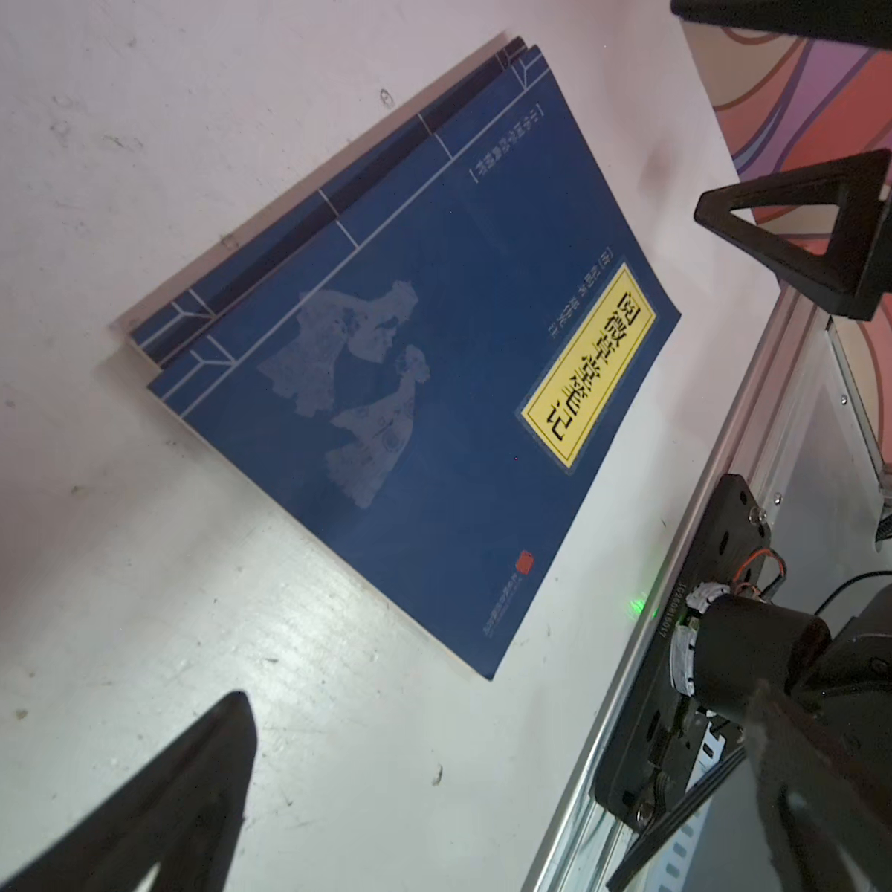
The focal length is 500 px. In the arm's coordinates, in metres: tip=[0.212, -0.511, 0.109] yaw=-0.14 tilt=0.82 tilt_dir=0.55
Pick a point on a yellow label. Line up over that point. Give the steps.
Yellow label: at (560, 413)
Spot straight below the gripper: (319, 604)
Offset right in the image ~ 0.105 m
Offset up in the image ~ 0.063 m
Image right, in the arm's axes = (cos(yaw), sin(yaw)) = (cos(-0.14), sin(-0.14)) = (0.990, -0.140)
Image up, in the arm's axes = (-sin(yaw), cos(yaw)) = (0.140, 0.990)
Move = offset right * image right + offset up * image up = 0.105 * (0.990, -0.140) + 0.063 * (0.140, 0.990) = (0.113, 0.048) m
New position = tip + move = (0.212, -0.511) + (0.113, 0.048) = (0.325, -0.463) m
Distance to move = sqrt(0.113**2 + 0.048**2) = 0.123 m
Lined up already (within 0.02 m)? 0.123 >= 0.02, so no
